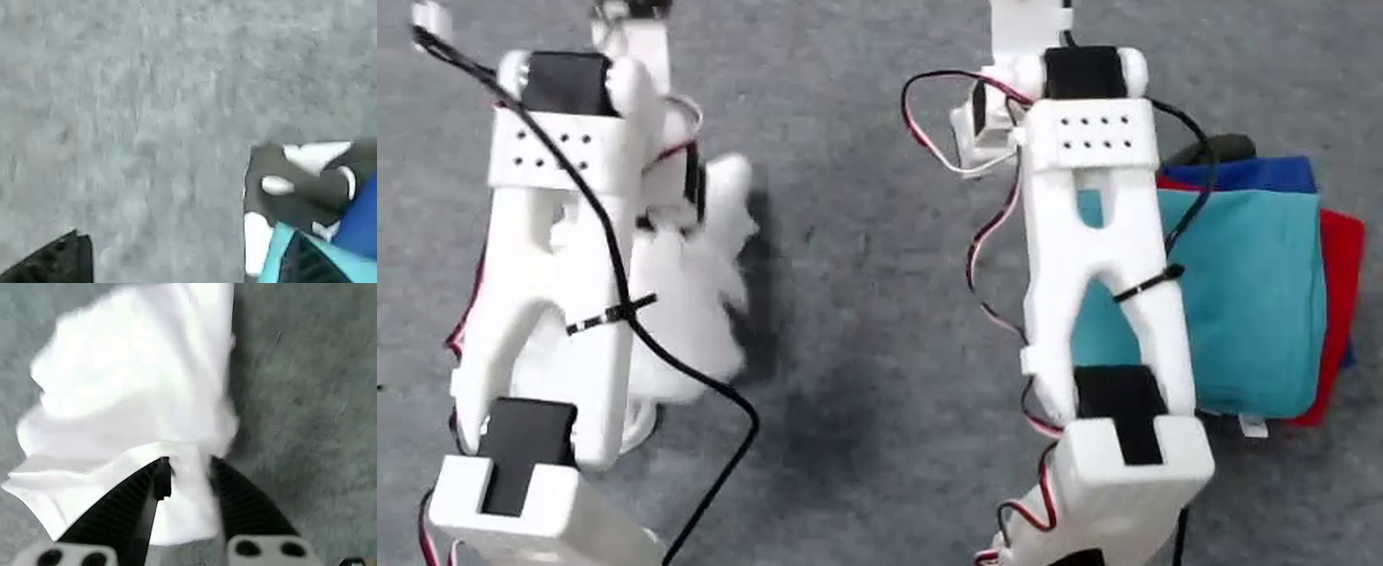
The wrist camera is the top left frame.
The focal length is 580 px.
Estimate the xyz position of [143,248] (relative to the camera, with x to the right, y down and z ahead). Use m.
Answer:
(-0.017, 0.041, 0.223)

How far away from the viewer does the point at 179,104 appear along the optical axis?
0.220 m

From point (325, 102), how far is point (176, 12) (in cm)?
6.5

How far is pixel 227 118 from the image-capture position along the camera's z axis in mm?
223

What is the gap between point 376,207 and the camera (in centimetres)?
19.8

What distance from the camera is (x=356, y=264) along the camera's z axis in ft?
0.556

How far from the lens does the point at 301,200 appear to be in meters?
0.212

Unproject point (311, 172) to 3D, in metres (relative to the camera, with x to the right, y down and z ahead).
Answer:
(0.043, 0.011, 0.211)

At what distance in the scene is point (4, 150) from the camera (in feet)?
0.706

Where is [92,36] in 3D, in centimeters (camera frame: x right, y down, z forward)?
(-3.6, -3.9, 21.5)

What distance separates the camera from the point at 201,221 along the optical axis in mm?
224

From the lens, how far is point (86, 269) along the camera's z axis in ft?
0.404

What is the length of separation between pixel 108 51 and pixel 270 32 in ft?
0.198

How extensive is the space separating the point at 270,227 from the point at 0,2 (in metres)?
0.129

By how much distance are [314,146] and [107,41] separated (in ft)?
0.282

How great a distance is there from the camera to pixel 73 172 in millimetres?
218

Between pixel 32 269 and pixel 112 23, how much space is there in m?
0.123

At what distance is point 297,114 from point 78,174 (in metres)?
0.086
